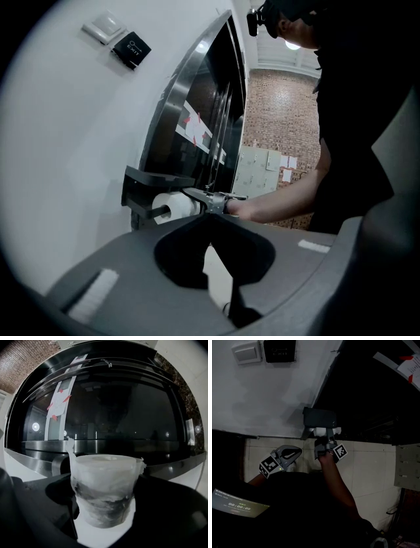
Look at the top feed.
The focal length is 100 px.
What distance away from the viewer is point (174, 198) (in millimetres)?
190

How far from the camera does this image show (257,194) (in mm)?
2011
